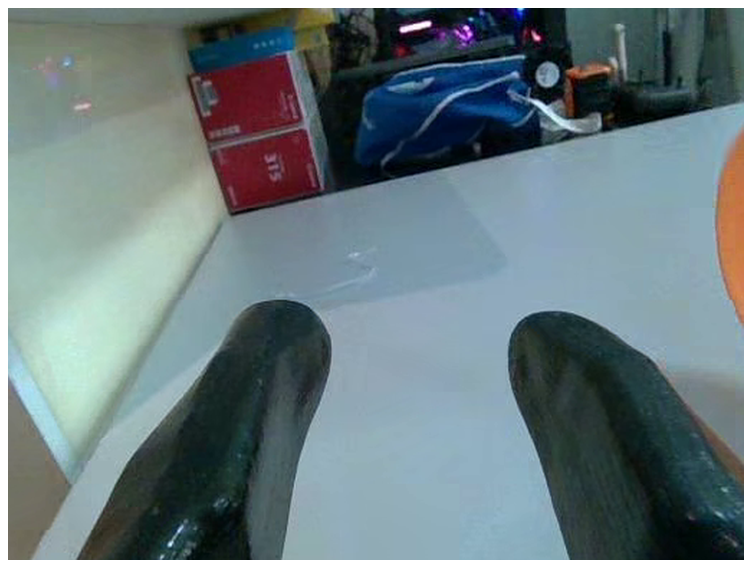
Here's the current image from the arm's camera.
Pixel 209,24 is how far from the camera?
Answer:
~911 mm
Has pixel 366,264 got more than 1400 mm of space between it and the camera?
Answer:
no
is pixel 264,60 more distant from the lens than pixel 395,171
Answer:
no
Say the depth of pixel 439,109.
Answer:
~893 mm
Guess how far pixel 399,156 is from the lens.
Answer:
~962 mm
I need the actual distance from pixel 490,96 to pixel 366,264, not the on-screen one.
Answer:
~461 mm
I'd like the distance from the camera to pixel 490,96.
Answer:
~908 mm
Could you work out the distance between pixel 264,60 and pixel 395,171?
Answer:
~276 mm
